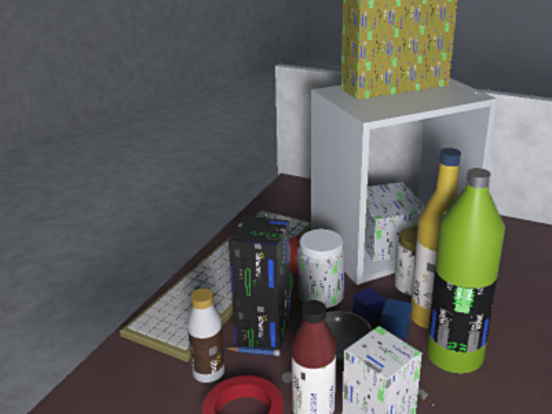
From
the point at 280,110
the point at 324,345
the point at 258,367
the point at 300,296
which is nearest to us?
the point at 324,345

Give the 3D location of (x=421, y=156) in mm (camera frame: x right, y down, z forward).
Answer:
(310, -108, 1291)

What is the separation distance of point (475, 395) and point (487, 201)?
0.285 metres

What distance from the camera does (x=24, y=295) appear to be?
99.50 inches

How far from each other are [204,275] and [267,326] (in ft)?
0.708

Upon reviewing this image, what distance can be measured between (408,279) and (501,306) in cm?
16.7

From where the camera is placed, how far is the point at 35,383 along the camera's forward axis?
2112 mm

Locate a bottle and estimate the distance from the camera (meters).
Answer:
(205,337), 0.887 meters

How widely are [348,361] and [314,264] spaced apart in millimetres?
246

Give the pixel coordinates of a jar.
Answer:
(321,267)

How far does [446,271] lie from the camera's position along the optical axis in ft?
2.799

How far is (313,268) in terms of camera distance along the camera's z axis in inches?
40.10

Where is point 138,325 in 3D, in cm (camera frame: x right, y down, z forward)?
(-21.6, 18.7, 101.8)

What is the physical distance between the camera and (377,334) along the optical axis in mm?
811

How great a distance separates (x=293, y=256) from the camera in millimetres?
1106

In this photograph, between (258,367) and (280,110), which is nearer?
(258,367)

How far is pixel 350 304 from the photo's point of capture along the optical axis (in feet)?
3.508

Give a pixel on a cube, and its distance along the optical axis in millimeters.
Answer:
(368, 304), 1007 millimeters

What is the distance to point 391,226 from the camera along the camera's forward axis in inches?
44.38

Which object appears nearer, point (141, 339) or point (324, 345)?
point (324, 345)
